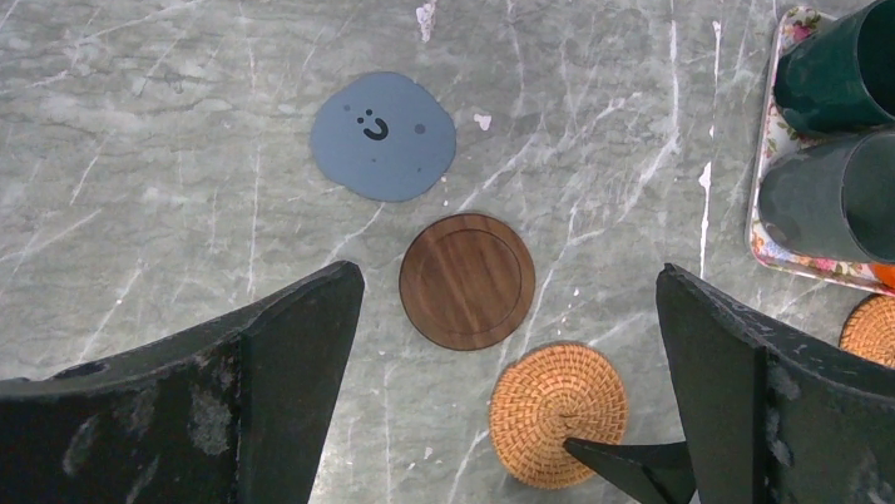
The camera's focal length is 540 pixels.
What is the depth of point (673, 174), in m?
0.411
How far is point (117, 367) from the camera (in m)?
0.076
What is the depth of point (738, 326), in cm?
9.7
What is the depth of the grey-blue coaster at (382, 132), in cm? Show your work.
True span: about 8.5 cm
Edges: (335, 92), (430, 187)
Apparent span = sqrt((430 - 335)^2 + (187 - 92)^2) = 134 px
Depth = focal length * true span / apparent span = 540 * 8.5 / 134 = 34.3 cm
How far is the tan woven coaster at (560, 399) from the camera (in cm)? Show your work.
True span: about 9.9 cm
Edges: (491, 438), (624, 394)
Apparent span = sqrt((624 - 491)^2 + (438 - 394)^2) = 140 px
Depth = focal length * true span / apparent span = 540 * 9.9 / 140 = 38.2 cm
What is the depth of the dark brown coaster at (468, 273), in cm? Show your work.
True span: about 8.8 cm
Edges: (467, 215), (467, 349)
Apparent span = 349 - 215 = 134 px
Depth = focal length * true span / apparent span = 540 * 8.8 / 134 = 35.5 cm
